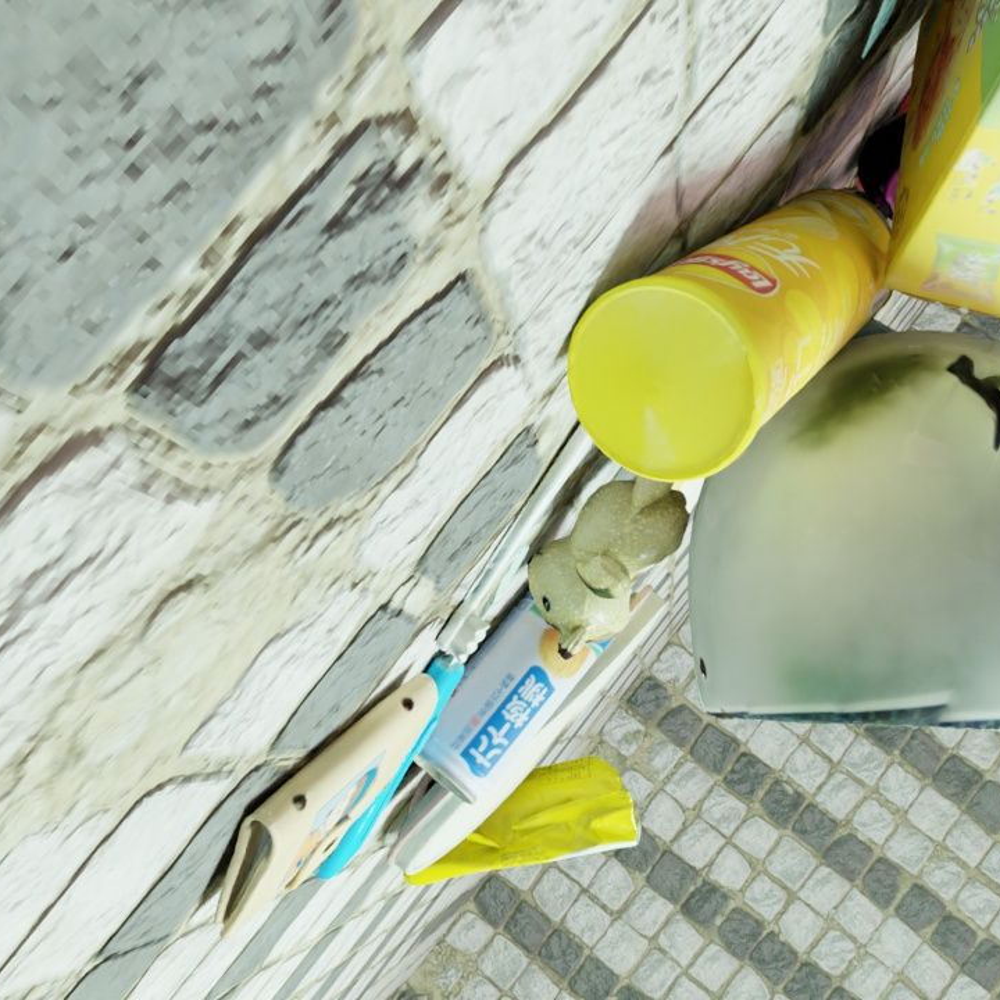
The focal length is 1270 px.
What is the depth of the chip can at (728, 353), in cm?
51.4
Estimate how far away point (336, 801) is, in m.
0.535
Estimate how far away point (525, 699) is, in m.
0.661
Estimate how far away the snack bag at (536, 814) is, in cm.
92.4
